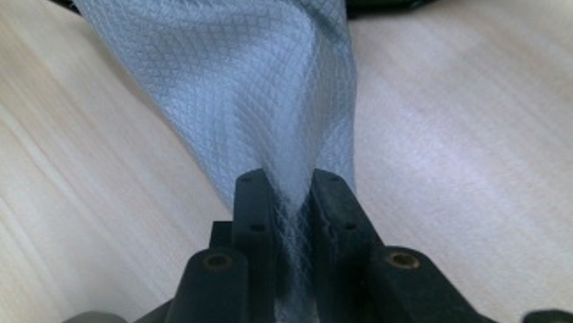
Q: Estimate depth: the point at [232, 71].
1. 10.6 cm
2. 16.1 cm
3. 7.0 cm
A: 1. 10.6 cm
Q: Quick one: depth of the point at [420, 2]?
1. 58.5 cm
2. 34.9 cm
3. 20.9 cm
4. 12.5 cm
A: 4. 12.5 cm
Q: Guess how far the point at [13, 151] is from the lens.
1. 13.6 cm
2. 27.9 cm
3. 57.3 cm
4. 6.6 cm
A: 1. 13.6 cm
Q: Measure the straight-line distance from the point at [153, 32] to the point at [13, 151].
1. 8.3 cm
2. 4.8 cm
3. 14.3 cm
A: 1. 8.3 cm
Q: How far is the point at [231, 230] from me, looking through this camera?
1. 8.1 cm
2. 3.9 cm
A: 1. 8.1 cm
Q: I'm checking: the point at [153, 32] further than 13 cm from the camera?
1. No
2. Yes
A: 1. No
